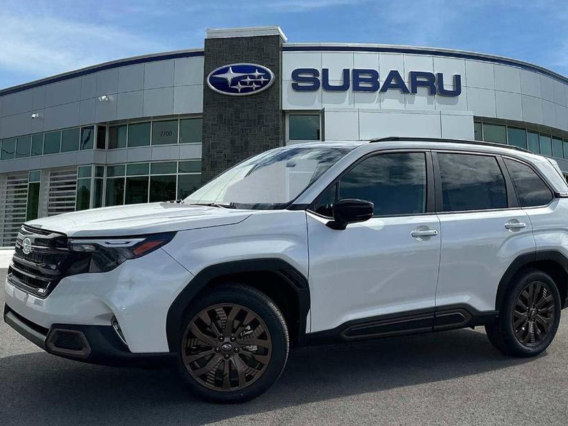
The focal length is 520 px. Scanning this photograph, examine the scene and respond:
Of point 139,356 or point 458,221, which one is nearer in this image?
point 139,356

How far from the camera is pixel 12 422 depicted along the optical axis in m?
3.22

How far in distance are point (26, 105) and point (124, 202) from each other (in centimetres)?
829

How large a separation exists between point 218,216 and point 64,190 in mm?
23507

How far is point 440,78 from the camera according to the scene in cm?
2115

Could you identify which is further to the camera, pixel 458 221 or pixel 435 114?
pixel 435 114

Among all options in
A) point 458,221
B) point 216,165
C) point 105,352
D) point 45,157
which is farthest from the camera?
point 45,157

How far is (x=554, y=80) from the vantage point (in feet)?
79.1

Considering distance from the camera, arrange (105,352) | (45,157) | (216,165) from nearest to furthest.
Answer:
(105,352), (216,165), (45,157)

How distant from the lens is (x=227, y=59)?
20919 millimetres

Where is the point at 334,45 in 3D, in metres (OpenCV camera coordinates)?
(2.02, -6.67, 20.74)

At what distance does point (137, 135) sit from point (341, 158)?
20.7m

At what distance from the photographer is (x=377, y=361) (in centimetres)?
463

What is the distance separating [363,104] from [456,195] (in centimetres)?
1687

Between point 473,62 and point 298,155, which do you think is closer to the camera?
point 298,155

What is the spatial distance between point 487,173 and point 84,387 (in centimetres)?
379

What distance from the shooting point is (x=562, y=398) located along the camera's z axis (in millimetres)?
3634

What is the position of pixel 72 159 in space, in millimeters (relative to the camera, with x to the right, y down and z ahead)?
(-9687, -2458, 24183)

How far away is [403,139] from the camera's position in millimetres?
4330

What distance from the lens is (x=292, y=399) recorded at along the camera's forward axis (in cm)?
362

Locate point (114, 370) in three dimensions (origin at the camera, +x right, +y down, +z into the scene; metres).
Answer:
(-1.39, 1.29, 4.32)

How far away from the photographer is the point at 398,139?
433 centimetres

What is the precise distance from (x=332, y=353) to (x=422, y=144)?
2116 millimetres
